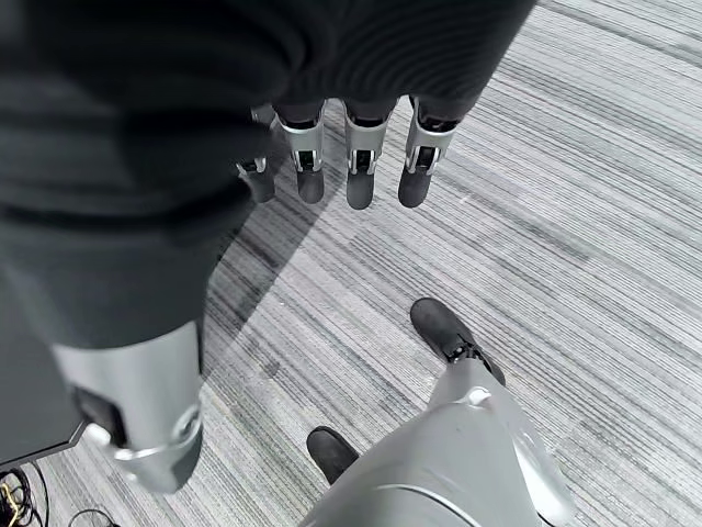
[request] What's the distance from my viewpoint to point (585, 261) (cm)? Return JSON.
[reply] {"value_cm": 52.6}
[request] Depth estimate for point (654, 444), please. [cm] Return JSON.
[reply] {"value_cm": 47.9}
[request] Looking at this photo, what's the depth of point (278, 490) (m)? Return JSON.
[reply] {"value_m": 0.643}
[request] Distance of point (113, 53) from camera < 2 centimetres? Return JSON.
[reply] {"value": false}
